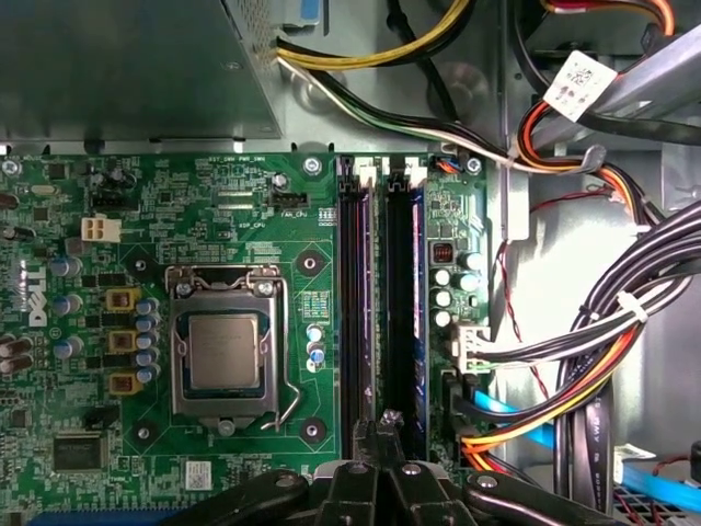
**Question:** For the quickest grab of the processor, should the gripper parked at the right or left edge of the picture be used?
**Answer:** left

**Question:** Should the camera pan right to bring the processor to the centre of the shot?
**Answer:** no

